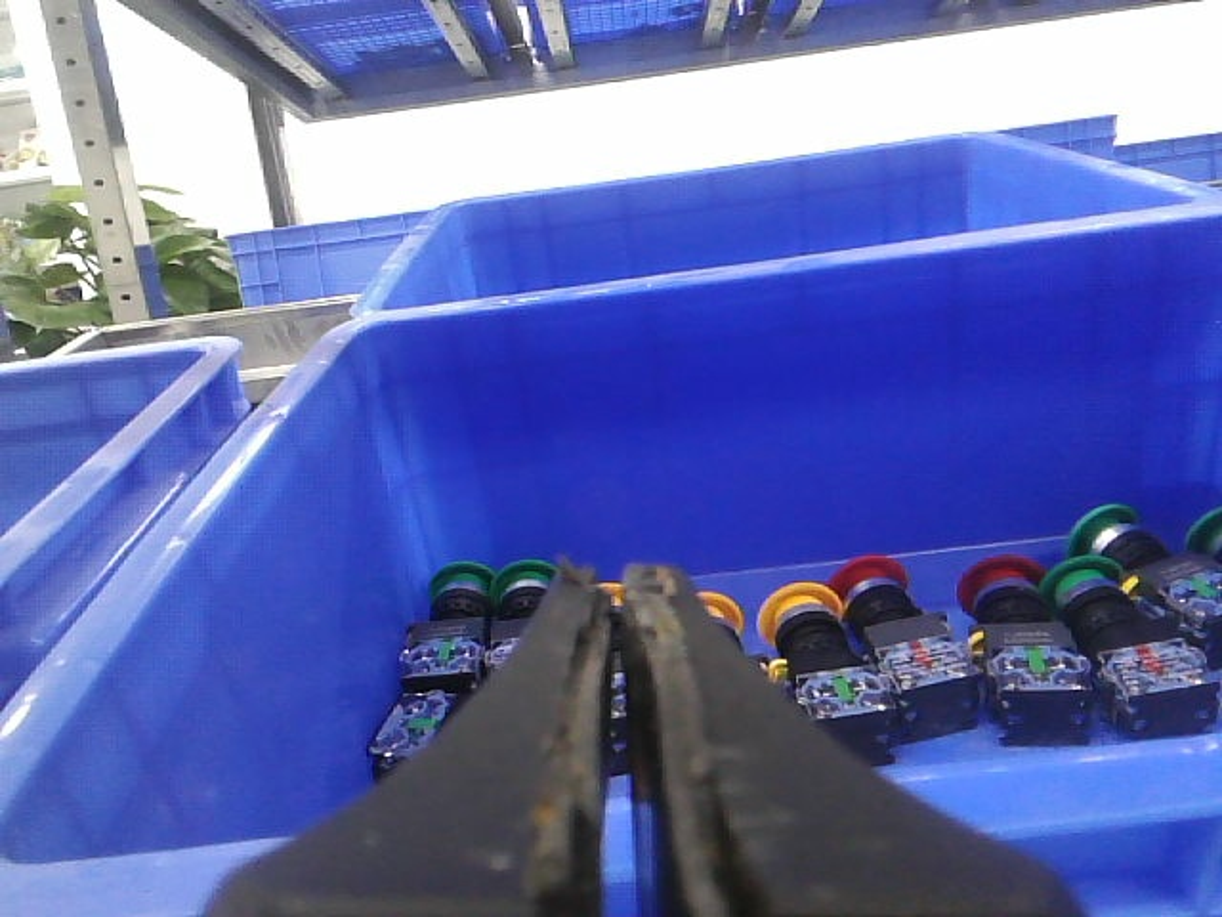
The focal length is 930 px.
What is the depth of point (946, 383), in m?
0.447
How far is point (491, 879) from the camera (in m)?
0.058
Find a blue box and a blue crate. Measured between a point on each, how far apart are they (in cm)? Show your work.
Blue box: pixel (913, 195), depth ~ 73.4 cm
Blue crate: pixel (159, 428), depth ~ 34.6 cm
Offset in the image plane ~ 43.8 cm
Depth offset = 73.4 - 34.6 = 38.8 cm
Straight-line distance = sqrt(offset in the image plane**2 + depth offset**2) = sqrt(43.8**2 + 38.8**2) = 58.5 cm
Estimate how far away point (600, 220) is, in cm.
74.1
